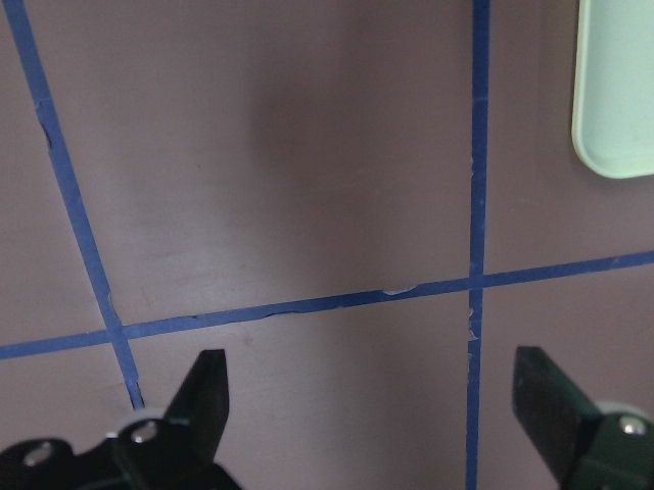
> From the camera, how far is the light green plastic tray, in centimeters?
29.0
